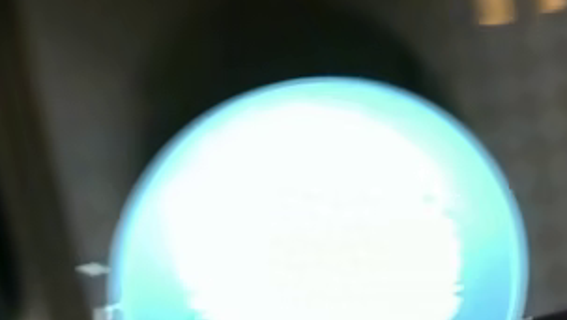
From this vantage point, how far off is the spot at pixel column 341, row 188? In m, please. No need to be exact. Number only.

0.21

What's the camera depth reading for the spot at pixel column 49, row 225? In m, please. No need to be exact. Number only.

0.22

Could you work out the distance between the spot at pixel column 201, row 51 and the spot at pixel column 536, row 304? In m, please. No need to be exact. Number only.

0.16

